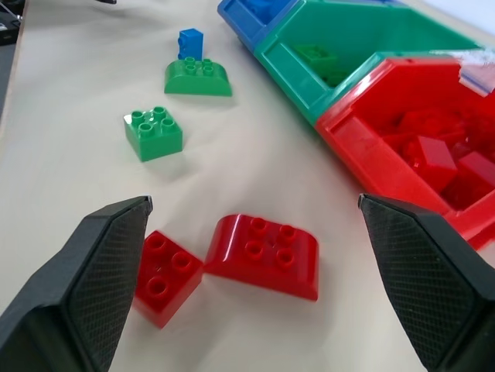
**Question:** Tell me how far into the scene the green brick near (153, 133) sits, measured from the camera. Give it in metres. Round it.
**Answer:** 0.20 m

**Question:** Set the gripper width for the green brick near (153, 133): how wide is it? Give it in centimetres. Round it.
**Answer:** 4 cm

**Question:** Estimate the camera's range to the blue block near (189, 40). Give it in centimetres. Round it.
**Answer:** 30 cm

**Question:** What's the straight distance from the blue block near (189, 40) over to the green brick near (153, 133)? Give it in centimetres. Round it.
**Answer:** 14 cm

